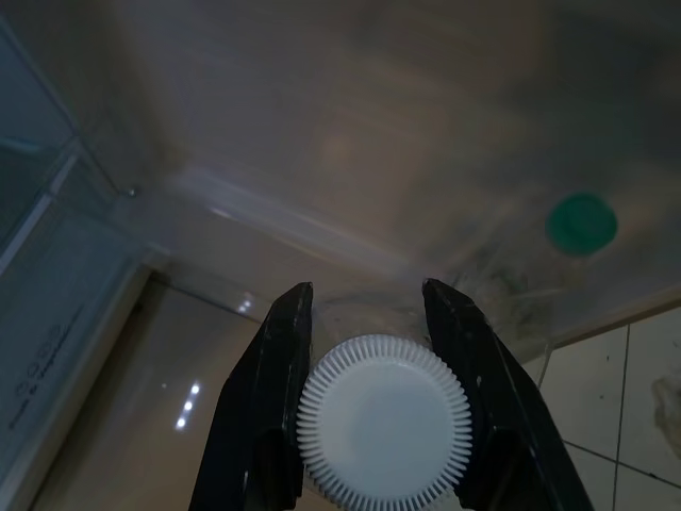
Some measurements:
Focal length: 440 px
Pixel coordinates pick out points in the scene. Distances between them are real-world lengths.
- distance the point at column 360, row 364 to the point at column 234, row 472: 2.5 cm
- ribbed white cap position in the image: column 383, row 421
